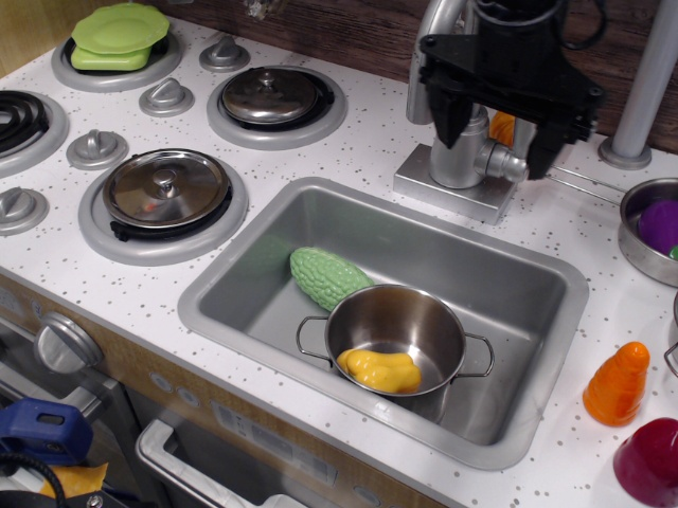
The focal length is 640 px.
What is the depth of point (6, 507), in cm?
26.7
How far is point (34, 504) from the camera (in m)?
0.268
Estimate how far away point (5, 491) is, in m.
0.272
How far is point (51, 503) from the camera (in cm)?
26.8
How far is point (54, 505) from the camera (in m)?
0.267
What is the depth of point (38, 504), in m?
0.268
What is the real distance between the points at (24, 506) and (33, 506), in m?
0.004
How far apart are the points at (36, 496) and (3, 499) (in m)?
0.014
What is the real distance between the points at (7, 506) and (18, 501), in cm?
0.4
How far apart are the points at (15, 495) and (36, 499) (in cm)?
1.0
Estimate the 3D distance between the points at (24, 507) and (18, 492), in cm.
0.8
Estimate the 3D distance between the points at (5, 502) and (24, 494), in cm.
0.8
